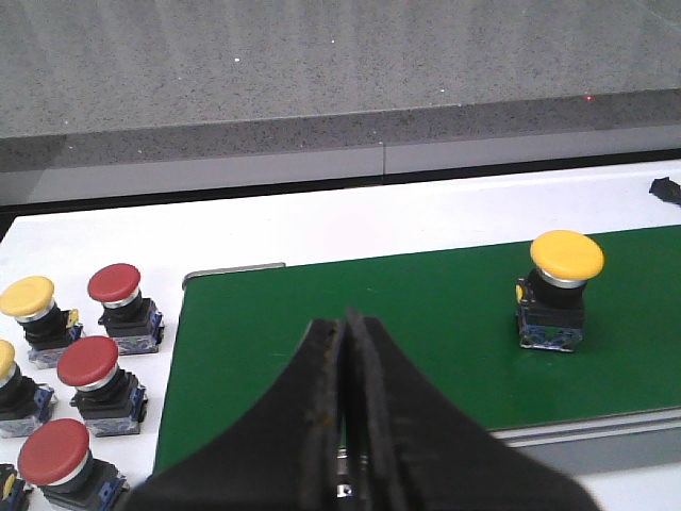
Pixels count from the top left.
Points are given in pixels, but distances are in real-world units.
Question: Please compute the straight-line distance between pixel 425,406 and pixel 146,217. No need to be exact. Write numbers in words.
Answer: fifty-four centimetres

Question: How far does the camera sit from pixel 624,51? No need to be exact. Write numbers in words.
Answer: sixty-one centimetres

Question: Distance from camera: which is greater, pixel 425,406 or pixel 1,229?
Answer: pixel 1,229

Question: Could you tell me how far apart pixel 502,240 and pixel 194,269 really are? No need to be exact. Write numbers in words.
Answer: thirty centimetres

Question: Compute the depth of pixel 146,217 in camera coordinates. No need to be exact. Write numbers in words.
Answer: fifty-seven centimetres

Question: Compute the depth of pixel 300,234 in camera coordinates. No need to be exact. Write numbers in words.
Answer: fifty-three centimetres

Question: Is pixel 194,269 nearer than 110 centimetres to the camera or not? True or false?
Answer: true

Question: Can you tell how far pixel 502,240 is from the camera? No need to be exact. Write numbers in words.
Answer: fifty-two centimetres

